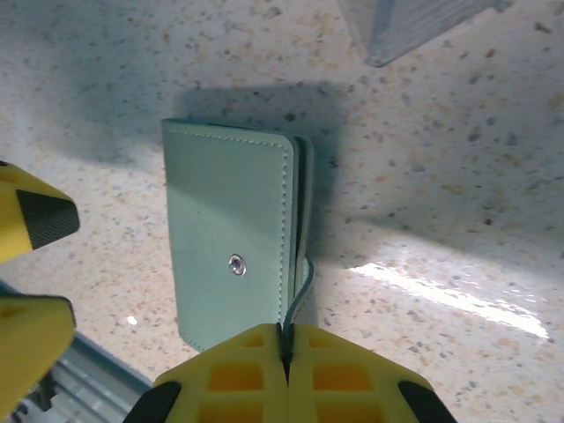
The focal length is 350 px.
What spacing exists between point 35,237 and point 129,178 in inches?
2.14

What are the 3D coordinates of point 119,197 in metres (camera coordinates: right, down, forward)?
(-0.093, -0.010, 0.195)

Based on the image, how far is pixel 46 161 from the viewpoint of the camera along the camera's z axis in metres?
0.221

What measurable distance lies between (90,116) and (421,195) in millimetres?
175

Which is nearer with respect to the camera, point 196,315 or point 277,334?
point 277,334

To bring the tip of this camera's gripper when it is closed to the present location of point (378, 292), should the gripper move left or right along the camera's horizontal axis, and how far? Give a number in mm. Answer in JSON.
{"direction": "right", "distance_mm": 36}

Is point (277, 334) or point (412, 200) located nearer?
point (277, 334)

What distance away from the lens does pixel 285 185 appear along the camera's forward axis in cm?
11.2

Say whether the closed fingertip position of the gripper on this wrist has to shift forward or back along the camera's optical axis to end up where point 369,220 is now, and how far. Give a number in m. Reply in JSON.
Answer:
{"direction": "forward", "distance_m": 0.034}

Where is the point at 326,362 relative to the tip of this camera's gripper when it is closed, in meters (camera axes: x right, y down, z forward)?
(0.007, -0.005, -0.023)

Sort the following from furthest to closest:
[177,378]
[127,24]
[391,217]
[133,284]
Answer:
1. [133,284]
2. [127,24]
3. [391,217]
4. [177,378]

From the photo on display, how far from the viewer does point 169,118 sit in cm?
14.6

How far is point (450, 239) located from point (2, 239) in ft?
0.571

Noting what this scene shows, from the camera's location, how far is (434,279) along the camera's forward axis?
122 millimetres

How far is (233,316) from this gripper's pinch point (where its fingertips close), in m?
0.058

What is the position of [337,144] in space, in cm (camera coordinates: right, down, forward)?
(2.0, -2.6, 12.5)

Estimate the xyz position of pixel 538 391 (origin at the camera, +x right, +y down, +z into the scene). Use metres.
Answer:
(0.086, 0.060, 0.116)

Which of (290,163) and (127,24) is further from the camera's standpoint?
(127,24)

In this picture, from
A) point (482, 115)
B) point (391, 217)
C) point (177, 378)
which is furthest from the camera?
point (391, 217)

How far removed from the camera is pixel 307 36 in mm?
119

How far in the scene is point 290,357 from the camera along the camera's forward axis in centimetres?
7.4

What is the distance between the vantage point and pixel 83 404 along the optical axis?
298 mm

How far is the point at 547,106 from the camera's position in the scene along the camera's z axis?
9.3 centimetres

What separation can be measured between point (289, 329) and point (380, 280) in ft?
0.193

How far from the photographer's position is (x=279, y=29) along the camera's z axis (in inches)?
4.85

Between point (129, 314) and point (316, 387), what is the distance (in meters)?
0.195

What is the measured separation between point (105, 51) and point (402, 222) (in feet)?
0.527
